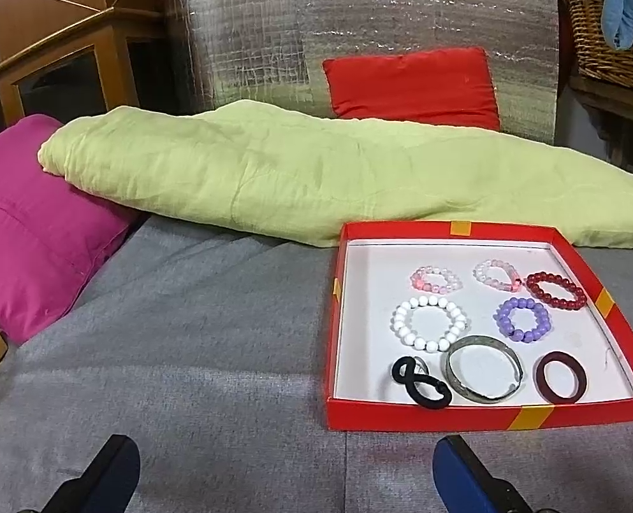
The z-distance from the camera to the red tray at pixel column 488, row 412 is 21.1 centimetres.
The spot at pixel column 176, row 457 and the green folded blanket at pixel column 316, row 175 sit about 33.8 centimetres from each other.
The distance between the lens and the spot at pixel column 168, row 468 is 21.3 centimetres.
The camera is separated from the green folded blanket at pixel column 316, row 175 by 45.4 centimetres.
The distance between the camera and the magenta cushion at pixel column 4, row 239 comes out to 37.0 centimetres.
The spot at pixel column 123, row 103 appears at a camera distance of 79.0 centimetres.
